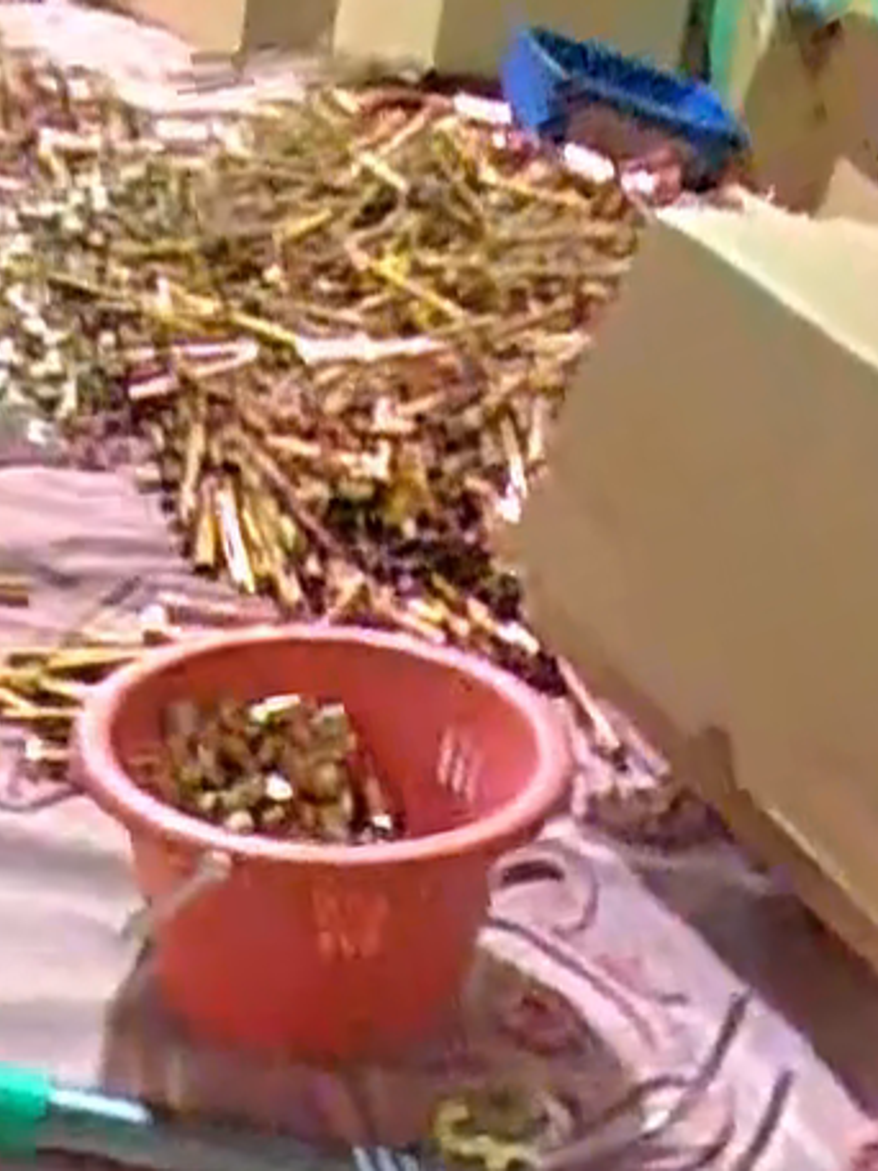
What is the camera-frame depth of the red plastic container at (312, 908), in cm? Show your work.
Edges: (74, 768), (575, 768)
Real size across the view ≈ 19.2 cm
Size in the image = 575 - 74 = 501 px
Focal length ≈ 1900 px
Depth = focal length · real size / size in the image = 1900 · 19.2 / 501 = 72.8 cm
